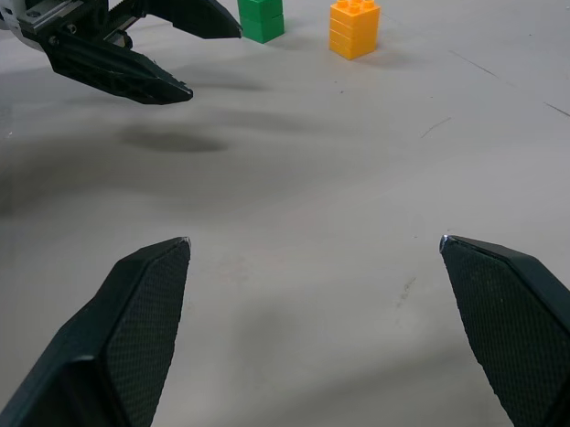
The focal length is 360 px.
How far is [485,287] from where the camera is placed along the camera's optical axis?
0.081 m

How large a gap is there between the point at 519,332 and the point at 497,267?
0.013 m

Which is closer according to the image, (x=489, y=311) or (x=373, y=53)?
(x=489, y=311)

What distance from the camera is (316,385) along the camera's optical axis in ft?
0.453

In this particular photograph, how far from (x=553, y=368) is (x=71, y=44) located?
0.247m

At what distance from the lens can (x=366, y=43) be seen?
0.331m

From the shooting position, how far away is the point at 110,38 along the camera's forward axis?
9.52 inches

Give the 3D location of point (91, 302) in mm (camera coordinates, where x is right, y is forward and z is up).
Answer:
(-35, 65, -16)

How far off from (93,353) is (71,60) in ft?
0.684

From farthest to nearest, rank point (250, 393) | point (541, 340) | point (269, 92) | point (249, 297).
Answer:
point (269, 92) → point (249, 297) → point (250, 393) → point (541, 340)

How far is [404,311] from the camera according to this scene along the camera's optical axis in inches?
6.13

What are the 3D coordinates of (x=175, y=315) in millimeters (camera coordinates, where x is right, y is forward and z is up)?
(-27, 89, -25)

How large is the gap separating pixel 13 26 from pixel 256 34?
21.2 cm

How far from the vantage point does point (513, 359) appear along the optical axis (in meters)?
0.071

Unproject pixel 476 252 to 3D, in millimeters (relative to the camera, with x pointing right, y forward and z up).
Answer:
(45, 85, -9)

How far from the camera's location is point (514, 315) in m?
0.071

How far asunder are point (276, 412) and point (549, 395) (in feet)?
0.305

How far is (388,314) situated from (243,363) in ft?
0.213

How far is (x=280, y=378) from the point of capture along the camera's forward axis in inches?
5.48

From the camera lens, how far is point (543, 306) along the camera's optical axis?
0.064 m

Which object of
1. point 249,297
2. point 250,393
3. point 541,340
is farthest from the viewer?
point 249,297

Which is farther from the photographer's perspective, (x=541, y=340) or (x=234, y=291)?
(x=234, y=291)

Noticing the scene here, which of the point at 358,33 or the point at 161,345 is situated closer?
the point at 161,345
